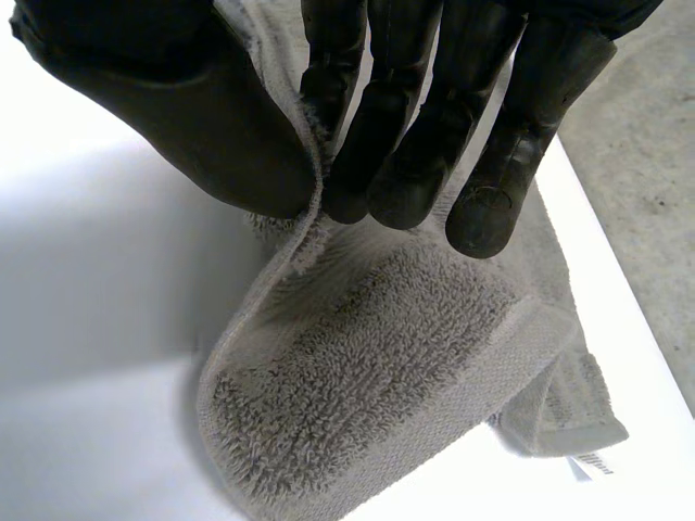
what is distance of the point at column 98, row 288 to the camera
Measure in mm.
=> 137 millimeters.
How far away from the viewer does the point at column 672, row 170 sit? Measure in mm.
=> 559 millimeters.
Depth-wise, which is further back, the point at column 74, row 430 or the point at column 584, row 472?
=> The point at column 584, row 472.
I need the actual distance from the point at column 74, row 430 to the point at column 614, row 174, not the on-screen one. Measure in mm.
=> 690 millimeters.
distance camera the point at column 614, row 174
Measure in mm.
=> 604 millimeters.
